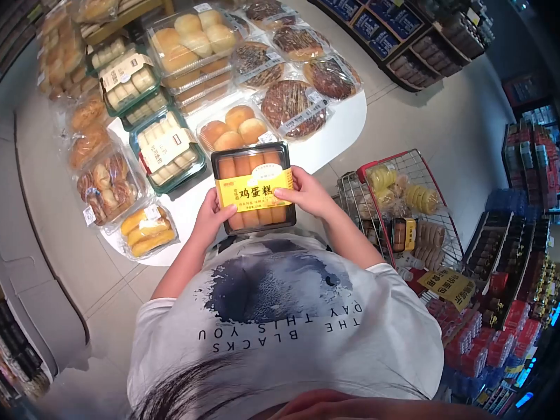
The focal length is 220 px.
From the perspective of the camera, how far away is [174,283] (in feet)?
1.12

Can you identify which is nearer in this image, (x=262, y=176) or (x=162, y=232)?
(x=262, y=176)

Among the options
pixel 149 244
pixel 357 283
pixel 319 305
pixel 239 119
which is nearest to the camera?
pixel 319 305

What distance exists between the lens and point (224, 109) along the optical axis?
24.41 inches

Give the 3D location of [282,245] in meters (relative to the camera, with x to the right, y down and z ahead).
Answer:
(0.006, 0.066, 0.403)

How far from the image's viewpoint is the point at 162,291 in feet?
1.12

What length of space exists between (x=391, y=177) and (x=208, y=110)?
76.4 centimetres

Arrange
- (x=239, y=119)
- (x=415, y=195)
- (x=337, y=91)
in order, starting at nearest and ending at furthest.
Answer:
(x=239, y=119) < (x=337, y=91) < (x=415, y=195)

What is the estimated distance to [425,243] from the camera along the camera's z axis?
2.613ft

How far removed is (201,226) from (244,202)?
0.294 ft

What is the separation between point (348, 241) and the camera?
372 mm

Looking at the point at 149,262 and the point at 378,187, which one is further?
the point at 378,187

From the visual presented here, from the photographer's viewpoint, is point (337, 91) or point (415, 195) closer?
point (337, 91)

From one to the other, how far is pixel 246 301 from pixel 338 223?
8.37 inches

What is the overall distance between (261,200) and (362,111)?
0.67m

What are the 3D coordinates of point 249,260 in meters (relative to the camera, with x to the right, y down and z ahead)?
(-0.043, 0.074, 0.303)

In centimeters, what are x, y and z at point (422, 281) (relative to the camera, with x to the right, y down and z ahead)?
(65.5, 32.6, 78.3)

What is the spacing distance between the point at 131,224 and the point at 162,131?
0.30 m

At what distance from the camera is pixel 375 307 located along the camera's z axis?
224 mm

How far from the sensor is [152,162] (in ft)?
1.45

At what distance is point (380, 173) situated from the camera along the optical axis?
805 mm

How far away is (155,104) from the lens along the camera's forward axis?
0.47 meters

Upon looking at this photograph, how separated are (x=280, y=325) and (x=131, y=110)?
1.966 feet
